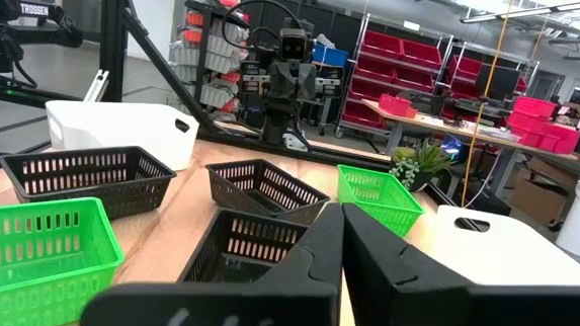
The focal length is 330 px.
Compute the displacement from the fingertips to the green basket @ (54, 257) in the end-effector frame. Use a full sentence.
Relative to the jaws and in their own frame, the green basket @ (54, 257) is 247 millimeters left, 135 millimeters down and 153 millimeters forward.
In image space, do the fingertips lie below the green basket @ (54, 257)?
No.
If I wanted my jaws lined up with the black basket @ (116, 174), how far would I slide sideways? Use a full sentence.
To line the gripper up with the black basket @ (116, 174), it needs to move 275 millimeters left.
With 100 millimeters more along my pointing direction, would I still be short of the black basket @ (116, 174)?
yes
